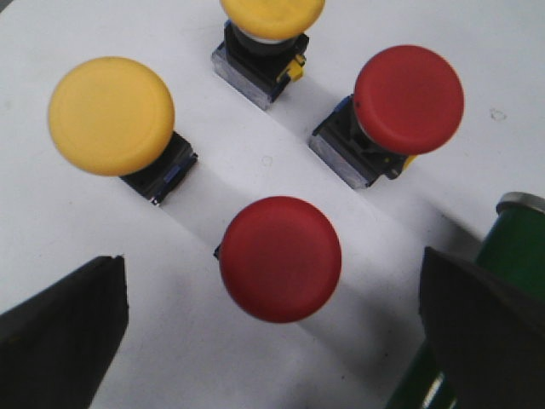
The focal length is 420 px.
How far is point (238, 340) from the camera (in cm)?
19.3
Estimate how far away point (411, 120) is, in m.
0.14
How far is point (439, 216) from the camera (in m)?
0.21
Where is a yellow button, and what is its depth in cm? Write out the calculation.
Position in the image: (111, 106)
Edges: (111, 57), (111, 175)
Span in the image = 175 - 57 = 118 px
Actual span ~ 3.8 cm
Depth = focal length * actual span / span in the image = 420 * 3.8 / 118 = 13.5 cm
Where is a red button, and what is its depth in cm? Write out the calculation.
Position in the image: (281, 247)
Edges: (237, 303), (324, 216)
Span in the image = sqrt((324 - 237)**2 + (303 - 216)**2) = 123 px
Actual span ~ 3.8 cm
Depth = focal length * actual span / span in the image = 420 * 3.8 / 123 = 13.0 cm
